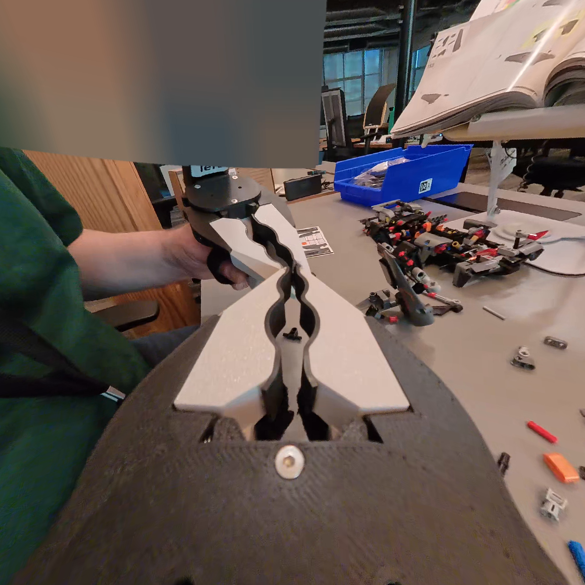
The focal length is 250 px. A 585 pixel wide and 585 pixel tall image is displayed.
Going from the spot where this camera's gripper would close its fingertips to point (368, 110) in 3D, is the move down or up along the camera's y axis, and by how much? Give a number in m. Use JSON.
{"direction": "up", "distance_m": 2.139}

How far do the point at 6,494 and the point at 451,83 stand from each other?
2.238ft

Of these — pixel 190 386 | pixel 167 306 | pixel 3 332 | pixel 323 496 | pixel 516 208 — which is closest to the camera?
pixel 323 496

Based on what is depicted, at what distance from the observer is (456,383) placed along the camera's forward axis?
8.59 inches

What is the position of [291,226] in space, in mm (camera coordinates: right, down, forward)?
(-1, -60, 223)

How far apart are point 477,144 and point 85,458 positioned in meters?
2.16

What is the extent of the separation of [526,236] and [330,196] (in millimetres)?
574

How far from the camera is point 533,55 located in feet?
1.02

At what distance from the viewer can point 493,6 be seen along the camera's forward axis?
42.5cm

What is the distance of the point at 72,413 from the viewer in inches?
7.13

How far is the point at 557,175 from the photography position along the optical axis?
5.723ft

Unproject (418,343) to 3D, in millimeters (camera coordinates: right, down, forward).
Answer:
(134, 54, 261)

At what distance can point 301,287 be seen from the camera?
0.12 meters

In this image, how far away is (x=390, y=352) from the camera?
80 mm

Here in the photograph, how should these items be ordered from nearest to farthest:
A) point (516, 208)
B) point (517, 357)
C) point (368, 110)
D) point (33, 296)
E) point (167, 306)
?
point (33, 296) < point (517, 357) < point (516, 208) < point (167, 306) < point (368, 110)

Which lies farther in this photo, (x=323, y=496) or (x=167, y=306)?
(x=167, y=306)

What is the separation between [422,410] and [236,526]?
0.05m

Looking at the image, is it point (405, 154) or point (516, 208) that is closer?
point (516, 208)

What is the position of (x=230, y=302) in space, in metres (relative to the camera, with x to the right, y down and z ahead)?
(-0.095, 0.015, 0.378)

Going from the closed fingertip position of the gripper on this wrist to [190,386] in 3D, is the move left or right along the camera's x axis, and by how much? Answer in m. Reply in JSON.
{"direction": "left", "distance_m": 0.029}

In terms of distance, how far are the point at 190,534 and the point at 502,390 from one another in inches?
10.17

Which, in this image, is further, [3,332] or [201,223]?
[201,223]

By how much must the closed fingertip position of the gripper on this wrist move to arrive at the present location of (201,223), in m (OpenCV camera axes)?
(-0.080, -0.045, 0.061)

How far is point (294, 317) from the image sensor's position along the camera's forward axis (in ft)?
1.07

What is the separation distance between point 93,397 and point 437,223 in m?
0.48

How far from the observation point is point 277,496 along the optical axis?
4.5 cm

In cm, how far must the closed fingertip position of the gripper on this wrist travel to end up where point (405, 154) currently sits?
85.4
